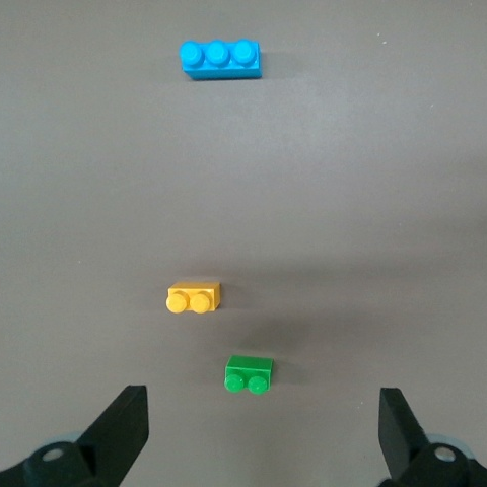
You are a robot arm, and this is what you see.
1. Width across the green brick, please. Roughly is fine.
64 millimeters
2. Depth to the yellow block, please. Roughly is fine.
514 millimeters
